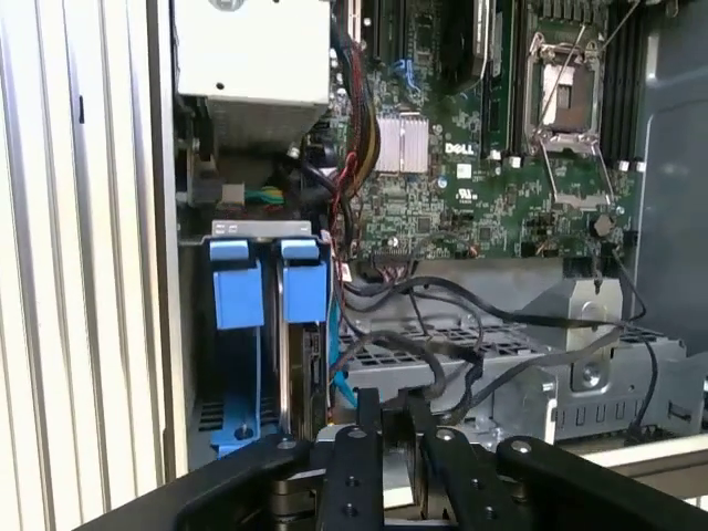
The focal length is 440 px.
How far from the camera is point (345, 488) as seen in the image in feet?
0.302

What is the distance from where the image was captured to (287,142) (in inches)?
11.00

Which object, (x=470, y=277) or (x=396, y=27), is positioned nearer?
(x=396, y=27)

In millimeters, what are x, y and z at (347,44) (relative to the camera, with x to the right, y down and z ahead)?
(-3, -137, 262)

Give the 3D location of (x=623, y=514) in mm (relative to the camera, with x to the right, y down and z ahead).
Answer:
(53, 48, 85)

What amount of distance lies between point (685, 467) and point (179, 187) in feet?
1.088

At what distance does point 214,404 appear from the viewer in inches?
10.90

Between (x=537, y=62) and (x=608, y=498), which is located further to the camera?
(x=537, y=62)

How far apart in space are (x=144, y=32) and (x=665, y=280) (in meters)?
0.489

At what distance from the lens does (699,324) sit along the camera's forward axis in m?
0.381

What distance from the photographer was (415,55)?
341 millimetres

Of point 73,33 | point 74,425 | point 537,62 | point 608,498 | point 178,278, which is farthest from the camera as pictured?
point 537,62

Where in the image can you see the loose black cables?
(437, 371)

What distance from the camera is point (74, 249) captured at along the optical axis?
316 millimetres

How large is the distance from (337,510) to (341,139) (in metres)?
0.290

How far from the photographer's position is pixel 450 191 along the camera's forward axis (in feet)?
1.199

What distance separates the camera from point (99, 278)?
32.3 centimetres

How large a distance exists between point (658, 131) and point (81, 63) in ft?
1.590
